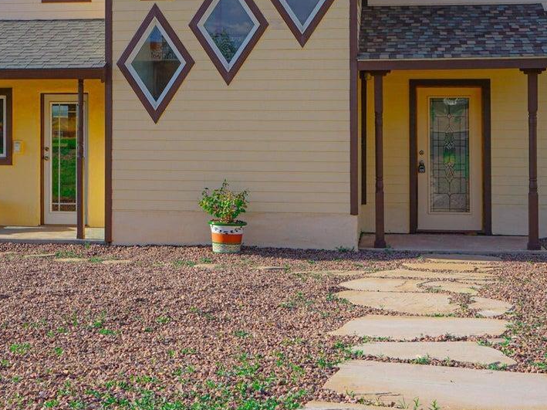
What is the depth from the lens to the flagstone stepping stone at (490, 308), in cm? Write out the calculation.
Edge pixels: (468, 305), (512, 310)
Physical size across the view ≈ 38.0 cm
Size in the image = √((512 - 468)² + (310 - 305)²) = 44 px
Focal length ≈ 930 px
Depth = focal length · physical size / size in the image = 930 · 38.0 / 44 = 803.2 cm
